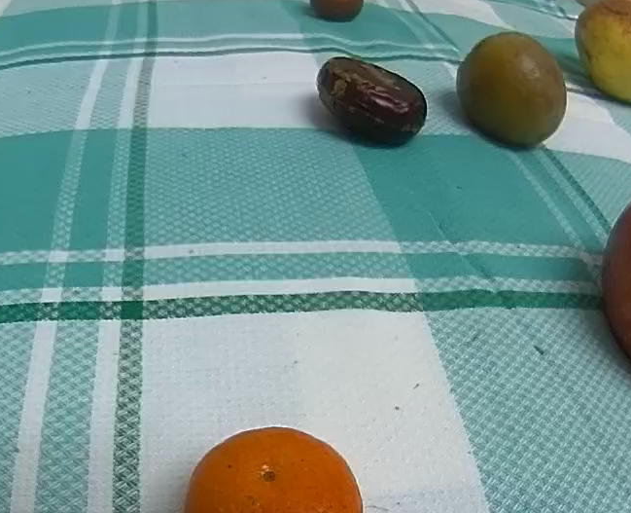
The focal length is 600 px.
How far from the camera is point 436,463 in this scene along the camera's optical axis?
12.9cm

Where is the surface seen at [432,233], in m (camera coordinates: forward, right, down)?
(0.193, 0.038, -0.008)

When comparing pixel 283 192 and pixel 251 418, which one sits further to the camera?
pixel 283 192

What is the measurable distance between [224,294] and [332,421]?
0.155ft

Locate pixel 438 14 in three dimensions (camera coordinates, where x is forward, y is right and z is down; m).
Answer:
(0.390, 0.090, -0.169)

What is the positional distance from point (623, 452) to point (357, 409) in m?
0.074

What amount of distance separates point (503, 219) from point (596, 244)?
0.127ft

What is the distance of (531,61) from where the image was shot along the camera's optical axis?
0.233 meters

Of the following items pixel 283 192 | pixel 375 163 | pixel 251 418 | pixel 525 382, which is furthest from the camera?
pixel 375 163

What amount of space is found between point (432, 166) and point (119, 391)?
5.75 inches

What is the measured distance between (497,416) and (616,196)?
0.148 meters

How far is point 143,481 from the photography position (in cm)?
11.5

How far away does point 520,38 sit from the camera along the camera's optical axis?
9.42 inches

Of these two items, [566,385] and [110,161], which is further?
[110,161]

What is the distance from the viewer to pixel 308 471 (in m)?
0.100

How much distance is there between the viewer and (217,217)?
0.608 ft

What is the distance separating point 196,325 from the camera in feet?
0.493

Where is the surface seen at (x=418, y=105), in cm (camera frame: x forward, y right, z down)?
(22.8, 4.1, -5.9)

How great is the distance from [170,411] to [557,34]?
16.70 inches

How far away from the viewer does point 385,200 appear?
0.204m

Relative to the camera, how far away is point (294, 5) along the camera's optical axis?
0.361 metres

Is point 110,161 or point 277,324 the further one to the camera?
point 110,161

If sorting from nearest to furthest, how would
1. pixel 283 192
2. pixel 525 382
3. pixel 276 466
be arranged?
1. pixel 276 466
2. pixel 525 382
3. pixel 283 192
